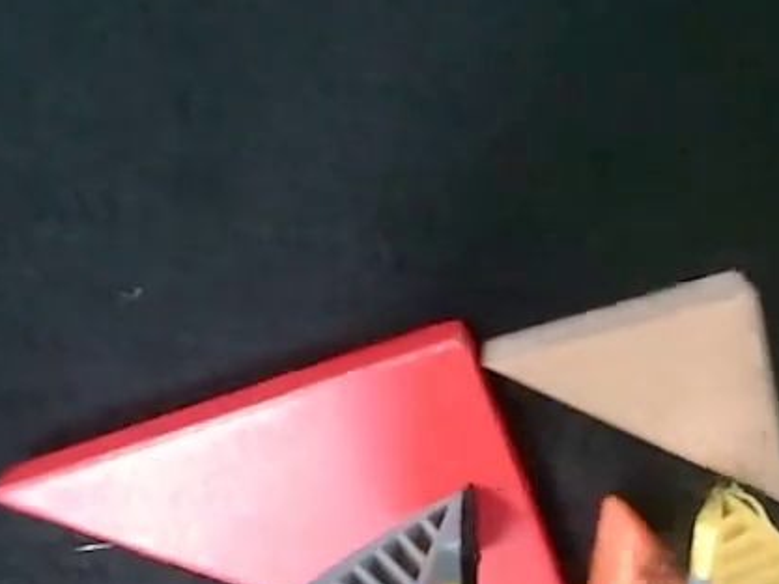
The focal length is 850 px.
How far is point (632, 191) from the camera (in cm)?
10.1
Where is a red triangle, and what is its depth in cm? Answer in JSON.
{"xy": [251, 486], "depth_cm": 11.5}
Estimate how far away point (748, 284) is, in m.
0.107
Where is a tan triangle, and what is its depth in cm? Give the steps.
Pixel: (669, 364)
Endpoints: (634, 434), (706, 278)
Apparent span = sqrt((706 - 634)**2 + (434 - 278)**2) = 172 px
Physical span ~ 2.3 cm
Distance = focal length * physical span / apparent span = 850 * 2.3 / 172 = 11.4 cm
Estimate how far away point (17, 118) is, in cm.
9.5
